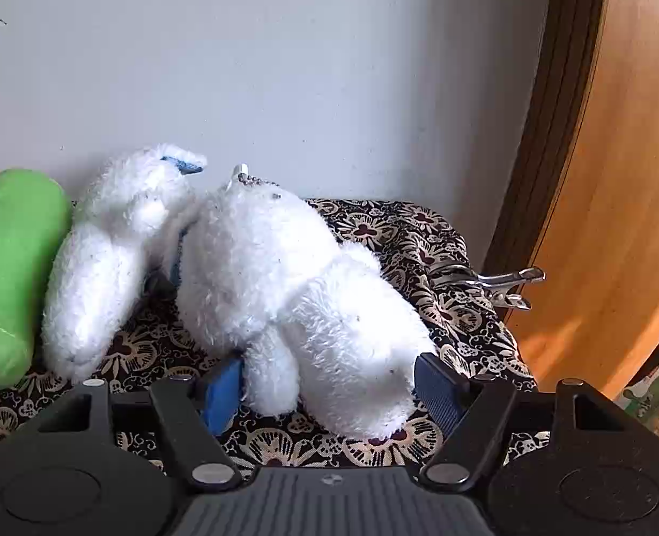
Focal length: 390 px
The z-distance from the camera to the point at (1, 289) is 5.2 inches.
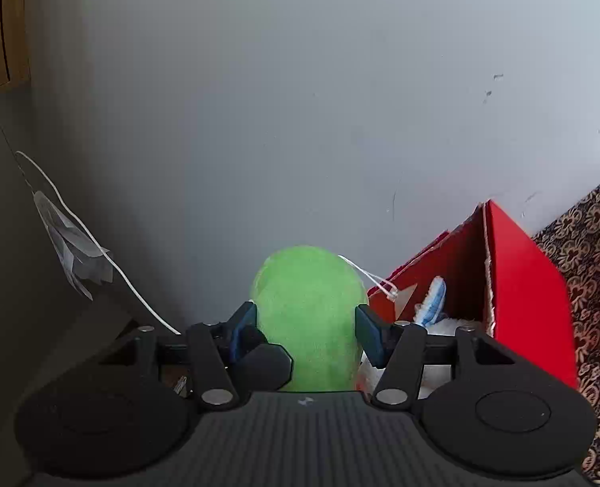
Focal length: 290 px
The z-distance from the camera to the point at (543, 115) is 8.2 inches.
